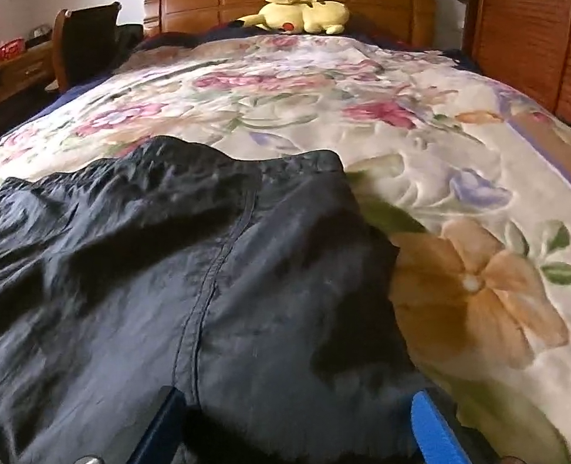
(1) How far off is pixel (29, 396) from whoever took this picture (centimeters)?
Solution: Roughly 15.0 centimeters.
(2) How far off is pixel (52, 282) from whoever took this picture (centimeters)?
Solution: Roughly 21.7 centimeters.
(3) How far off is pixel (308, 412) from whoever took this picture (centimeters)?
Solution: Roughly 12.4 centimeters.
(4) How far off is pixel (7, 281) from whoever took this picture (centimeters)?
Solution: Roughly 22.0 centimeters.
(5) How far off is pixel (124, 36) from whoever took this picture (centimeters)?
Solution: Roughly 149.6 centimeters.
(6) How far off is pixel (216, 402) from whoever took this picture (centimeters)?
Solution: Roughly 12.8 centimeters.
